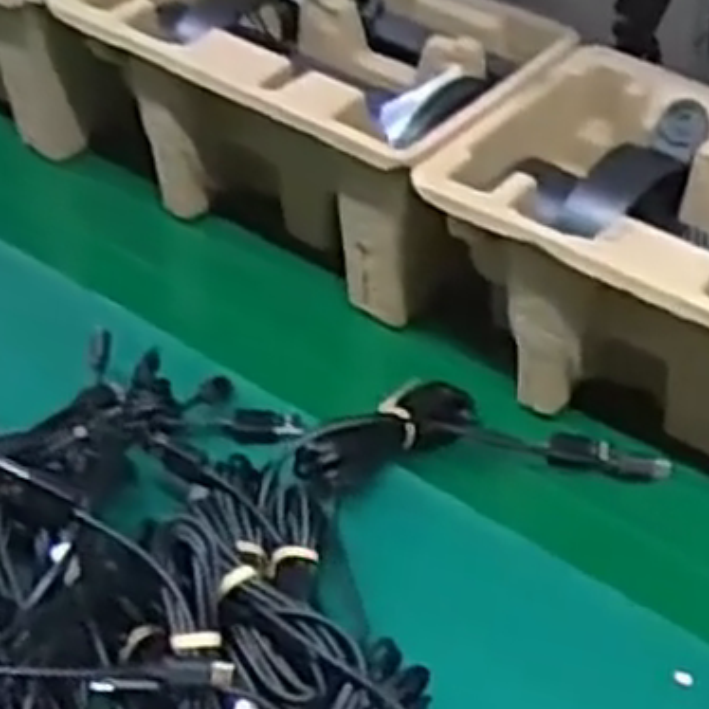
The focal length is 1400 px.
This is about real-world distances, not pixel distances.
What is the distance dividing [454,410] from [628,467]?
0.264ft

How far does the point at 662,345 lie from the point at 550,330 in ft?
0.159

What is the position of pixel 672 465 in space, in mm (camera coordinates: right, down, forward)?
(139, 49, 605)

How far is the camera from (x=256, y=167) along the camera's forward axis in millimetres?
699

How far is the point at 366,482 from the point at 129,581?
0.382 feet

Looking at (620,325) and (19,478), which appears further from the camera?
(620,325)

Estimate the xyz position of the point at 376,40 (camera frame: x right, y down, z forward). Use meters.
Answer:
(0.011, -0.158, 0.709)

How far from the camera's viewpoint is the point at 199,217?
73.3 cm

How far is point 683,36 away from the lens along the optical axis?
0.749 metres

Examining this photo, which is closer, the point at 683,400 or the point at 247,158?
the point at 683,400

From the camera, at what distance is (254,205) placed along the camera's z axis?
2.330 ft

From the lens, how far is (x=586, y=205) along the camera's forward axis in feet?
1.911

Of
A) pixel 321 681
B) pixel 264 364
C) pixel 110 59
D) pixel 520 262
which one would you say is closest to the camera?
pixel 321 681

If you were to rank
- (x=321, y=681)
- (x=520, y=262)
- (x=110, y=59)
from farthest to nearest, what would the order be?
(x=110, y=59) → (x=520, y=262) → (x=321, y=681)

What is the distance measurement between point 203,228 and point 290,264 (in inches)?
2.09

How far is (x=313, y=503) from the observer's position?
55.6 cm

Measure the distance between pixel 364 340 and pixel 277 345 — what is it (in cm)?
7.2

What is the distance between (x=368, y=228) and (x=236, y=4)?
153 millimetres

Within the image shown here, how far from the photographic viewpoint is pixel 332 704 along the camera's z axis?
46.1cm

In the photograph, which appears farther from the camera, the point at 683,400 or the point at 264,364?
the point at 264,364

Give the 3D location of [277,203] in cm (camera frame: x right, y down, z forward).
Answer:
(-3.8, -7.6, 70.9)

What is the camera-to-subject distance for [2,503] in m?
0.479

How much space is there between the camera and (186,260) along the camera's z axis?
76.4cm
